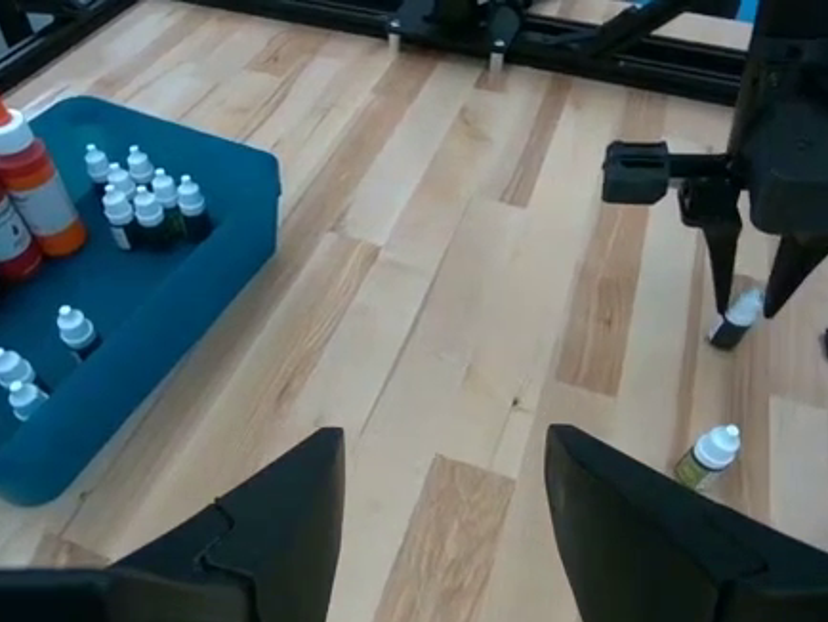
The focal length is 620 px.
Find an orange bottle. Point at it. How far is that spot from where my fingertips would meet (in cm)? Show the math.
Where the fingertips would meet: pixel (450, 457), depth ~ 11.0 cm
Orange bottle: pixel (21, 163), depth ~ 37.9 cm
Forward = object depth - fingertip depth = 37.9 - 11.0 = 26.9 cm
Right of the fingertips ~ -24.0 cm
Down from the fingertips ~ -13.4 cm
Distance = sqrt(forward**2 + right**2 + down**2) = sqrt(26.9**2 + (-24.0)**2 + (-13.4)**2) = 38.5 cm
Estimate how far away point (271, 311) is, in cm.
41.2
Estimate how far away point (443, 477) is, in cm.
33.9
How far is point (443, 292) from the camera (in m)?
0.425
